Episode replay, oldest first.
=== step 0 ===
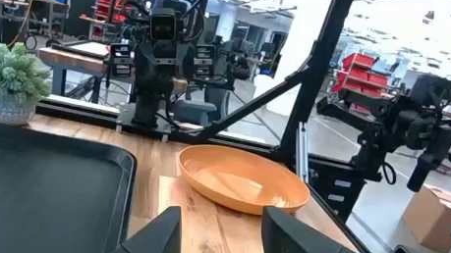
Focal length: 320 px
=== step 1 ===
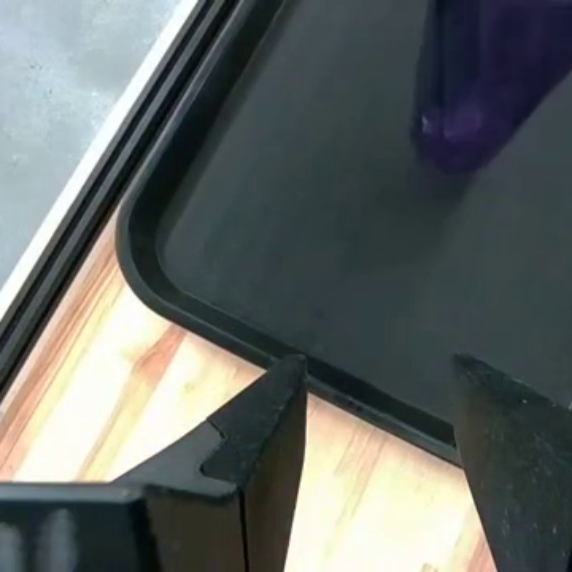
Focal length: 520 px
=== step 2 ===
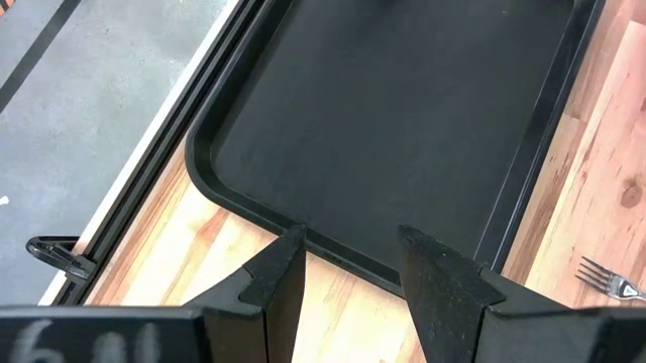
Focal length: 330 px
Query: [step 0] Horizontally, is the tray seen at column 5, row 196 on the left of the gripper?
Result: yes
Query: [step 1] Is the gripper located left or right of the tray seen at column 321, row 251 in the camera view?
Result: right
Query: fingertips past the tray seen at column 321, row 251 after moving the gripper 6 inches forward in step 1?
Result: no
